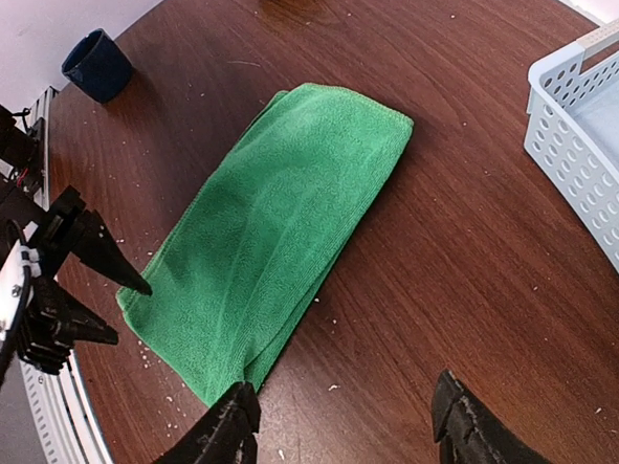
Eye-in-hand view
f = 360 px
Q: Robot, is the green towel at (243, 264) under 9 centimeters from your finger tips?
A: no
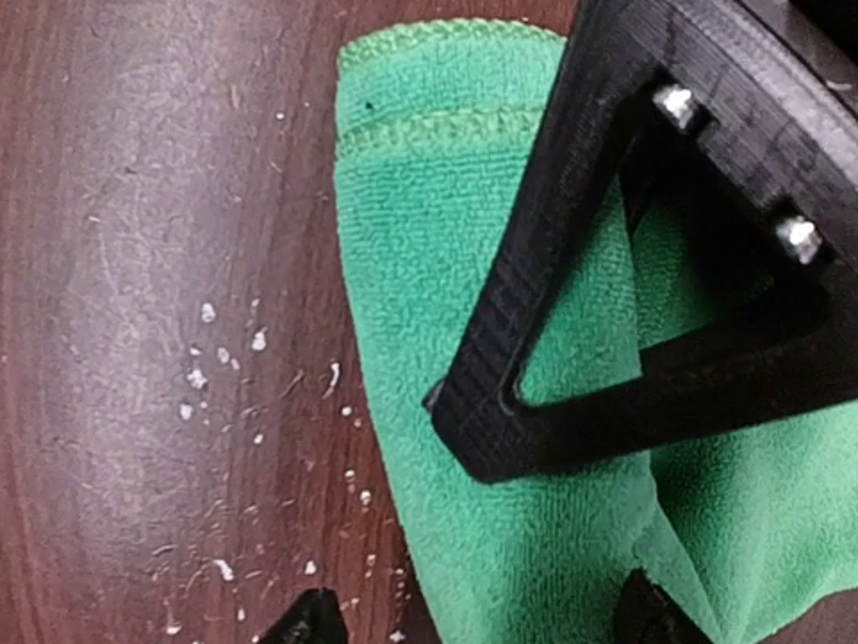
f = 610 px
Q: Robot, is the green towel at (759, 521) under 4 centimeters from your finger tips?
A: no
